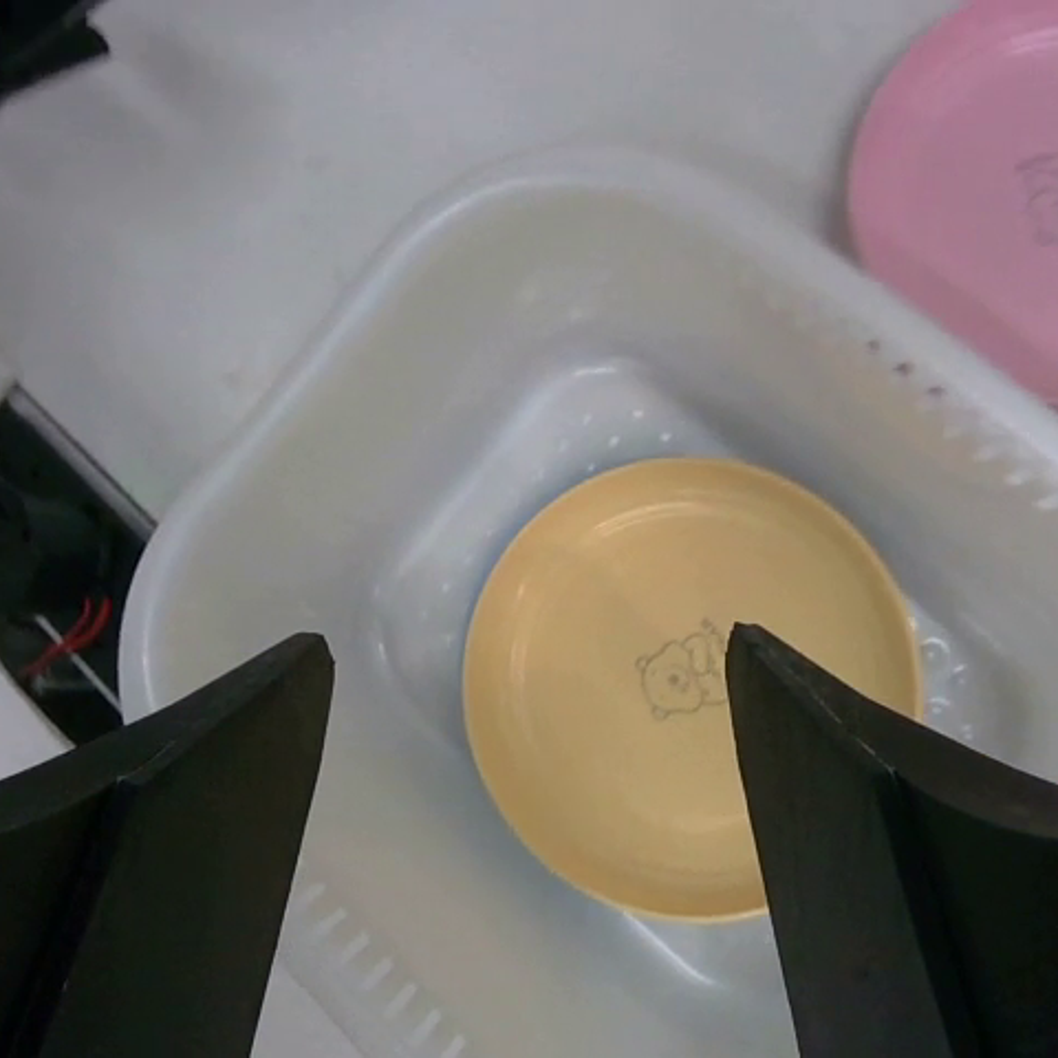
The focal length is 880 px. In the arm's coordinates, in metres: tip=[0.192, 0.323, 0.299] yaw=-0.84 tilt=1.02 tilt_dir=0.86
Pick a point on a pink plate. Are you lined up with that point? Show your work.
Pink plate: at (1054, 181)
Where the gripper would land, going straight down: (666, 650)
Gap right in the image: about 0.182 m
Gap up in the image: about 0.208 m
Image right, in the arm's axes = (cos(yaw), sin(yaw)) = (cos(-0.84), sin(-0.84)) = (0.667, -0.745)
Image up, in the arm's axes = (-sin(yaw), cos(yaw)) = (0.745, 0.667)
Move = gap right * image right + gap up * image up = 0.182 * (0.667, -0.745) + 0.208 * (0.745, 0.667) = (0.276, 0.003) m
Target = tip + move = (0.192, 0.323) + (0.276, 0.003) = (0.468, 0.326) m
Distance to move = sqrt(0.276^2 + 0.003^2) = 0.276 m
Lined up (within 0.02 m)? 0.276 >= 0.02, so no
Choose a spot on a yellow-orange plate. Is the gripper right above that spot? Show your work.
Yellow-orange plate: at (609, 607)
Where the gripper would land, going straight down: (666, 650)
Gap right in the image: about -0.025 m
Gap up in the image: about 0.020 m
Image right, in the arm's axes = (cos(yaw), sin(yaw)) = (cos(-0.84), sin(-0.84)) = (0.667, -0.745)
Image up, in the arm's axes = (-sin(yaw), cos(yaw)) = (0.745, 0.667)
Move = gap right * image right + gap up * image up = -0.025 * (0.667, -0.745) + 0.020 * (0.745, 0.667) = (-0.002, 0.032) m
Target = tip + move = (0.192, 0.323) + (-0.002, 0.032) = (0.190, 0.355) m
Distance to move = sqrt((-0.002)^2 + 0.032^2) = 0.032 m
Lined up (within 0.02 m)? 0.032 >= 0.02, so no
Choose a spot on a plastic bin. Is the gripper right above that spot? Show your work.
Plastic bin: at (594, 309)
Where the gripper would land, going straight down: (666, 650)
Gap right in the image: about -0.021 m
Gap up in the image: about 0.143 m
Image right, in the arm's axes = (cos(yaw), sin(yaw)) = (cos(-0.84), sin(-0.84)) = (0.667, -0.745)
Image up, in the arm's axes = (-sin(yaw), cos(yaw)) = (0.745, 0.667)
Move = gap right * image right + gap up * image up = -0.021 * (0.667, -0.745) + 0.143 * (0.745, 0.667) = (0.093, 0.111) m
Target = tip + move = (0.192, 0.323) + (0.093, 0.111) = (0.285, 0.434) m
Distance to move = sqrt(0.093^2 + 0.111^2) = 0.145 m
Lined up (within 0.02 m)? 0.145 >= 0.02, so no
